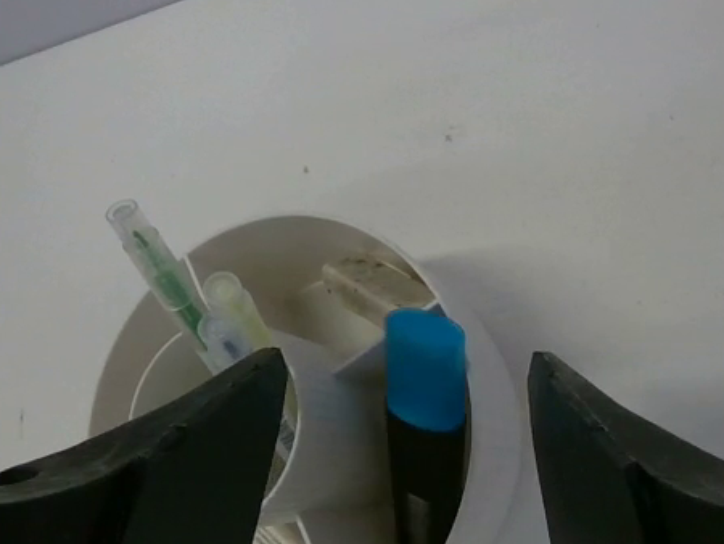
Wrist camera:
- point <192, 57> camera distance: 0.410 m
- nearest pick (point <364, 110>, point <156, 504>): point <156, 504>
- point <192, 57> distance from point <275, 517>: 0.315 m
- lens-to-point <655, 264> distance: 0.255 m
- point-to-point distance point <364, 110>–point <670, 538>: 0.307 m
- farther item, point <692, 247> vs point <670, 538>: point <692, 247>
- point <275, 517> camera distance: 0.185 m
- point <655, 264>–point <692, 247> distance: 0.016 m
